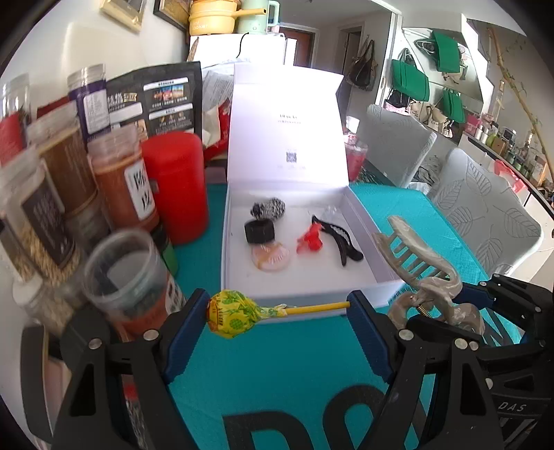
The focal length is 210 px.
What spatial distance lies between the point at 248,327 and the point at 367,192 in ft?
1.498

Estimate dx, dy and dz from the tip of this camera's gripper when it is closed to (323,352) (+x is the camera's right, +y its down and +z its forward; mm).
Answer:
(54, 100, 80)

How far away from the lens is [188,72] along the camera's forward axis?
27.7 cm

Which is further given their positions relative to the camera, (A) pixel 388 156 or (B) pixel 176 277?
(A) pixel 388 156

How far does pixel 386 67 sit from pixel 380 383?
2227 mm

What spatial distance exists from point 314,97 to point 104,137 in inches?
15.65

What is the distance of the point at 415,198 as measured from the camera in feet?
1.553

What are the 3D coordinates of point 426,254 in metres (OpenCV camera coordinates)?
(0.103, 0.014, 0.118)

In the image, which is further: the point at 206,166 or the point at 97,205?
the point at 206,166

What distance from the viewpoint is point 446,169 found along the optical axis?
51.0cm

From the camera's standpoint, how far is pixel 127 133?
0.153 m

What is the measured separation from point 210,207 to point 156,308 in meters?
0.254

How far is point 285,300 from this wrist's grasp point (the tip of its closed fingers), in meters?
0.080

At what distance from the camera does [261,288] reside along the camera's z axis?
266 millimetres

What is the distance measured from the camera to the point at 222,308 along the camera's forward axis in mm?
98

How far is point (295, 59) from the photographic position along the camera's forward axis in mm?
2853

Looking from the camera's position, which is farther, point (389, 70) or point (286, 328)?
point (389, 70)

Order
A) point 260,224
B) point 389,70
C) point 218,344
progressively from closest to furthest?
point 218,344 → point 260,224 → point 389,70

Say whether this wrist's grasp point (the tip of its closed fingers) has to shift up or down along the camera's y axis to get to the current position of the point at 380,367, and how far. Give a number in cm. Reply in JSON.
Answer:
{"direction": "down", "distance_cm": 1.9}

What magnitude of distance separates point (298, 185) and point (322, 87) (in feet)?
0.786

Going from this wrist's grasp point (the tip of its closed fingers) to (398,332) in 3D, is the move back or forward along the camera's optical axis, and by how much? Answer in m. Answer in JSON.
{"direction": "back", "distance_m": 0.059}

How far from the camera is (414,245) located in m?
0.123

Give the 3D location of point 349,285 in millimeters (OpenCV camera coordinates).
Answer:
(104, 72, 281)

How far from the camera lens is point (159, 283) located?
0.524 feet

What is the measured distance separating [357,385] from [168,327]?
0.215 metres

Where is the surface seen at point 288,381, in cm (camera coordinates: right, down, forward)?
(1.4, 15.5, 18.4)

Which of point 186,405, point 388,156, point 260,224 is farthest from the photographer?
point 388,156
